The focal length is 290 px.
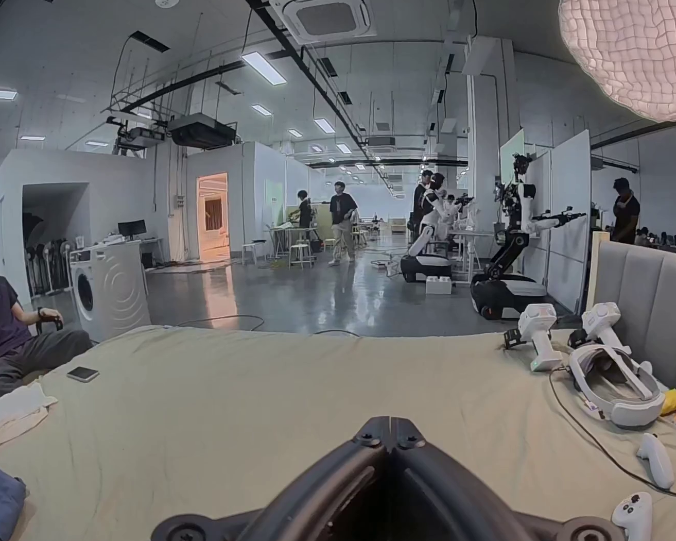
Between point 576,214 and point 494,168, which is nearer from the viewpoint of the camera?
point 576,214

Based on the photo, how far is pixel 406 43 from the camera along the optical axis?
4.93 metres

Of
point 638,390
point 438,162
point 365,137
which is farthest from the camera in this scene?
point 365,137

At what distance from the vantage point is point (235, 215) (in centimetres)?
692.2

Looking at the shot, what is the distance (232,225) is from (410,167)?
4.45 meters

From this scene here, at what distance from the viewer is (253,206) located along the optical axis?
6795mm

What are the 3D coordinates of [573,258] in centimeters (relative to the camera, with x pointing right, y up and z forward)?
(220.7, 15.3, 215.5)

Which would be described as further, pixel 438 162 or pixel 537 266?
pixel 438 162

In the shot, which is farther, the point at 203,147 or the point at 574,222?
the point at 203,147

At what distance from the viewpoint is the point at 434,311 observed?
2740mm

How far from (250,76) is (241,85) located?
0.42 meters

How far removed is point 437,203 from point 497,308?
6.229 ft

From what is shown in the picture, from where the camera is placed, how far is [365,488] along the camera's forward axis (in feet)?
0.22

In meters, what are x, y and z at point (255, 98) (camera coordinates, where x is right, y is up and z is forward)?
(-2.158, 4.166, 6.293)

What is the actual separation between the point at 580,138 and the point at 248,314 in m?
3.70

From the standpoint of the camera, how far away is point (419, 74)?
5692mm

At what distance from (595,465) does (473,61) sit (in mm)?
5219

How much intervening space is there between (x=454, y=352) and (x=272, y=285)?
3794 millimetres

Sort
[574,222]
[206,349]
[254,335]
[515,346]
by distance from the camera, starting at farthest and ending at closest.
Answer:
[574,222] > [254,335] > [206,349] > [515,346]

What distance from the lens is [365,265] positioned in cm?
531.9

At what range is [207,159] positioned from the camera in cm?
684.7

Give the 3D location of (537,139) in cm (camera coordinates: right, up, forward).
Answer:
(424.8, 305.7, 504.8)

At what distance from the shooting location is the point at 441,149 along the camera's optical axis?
626.8 cm
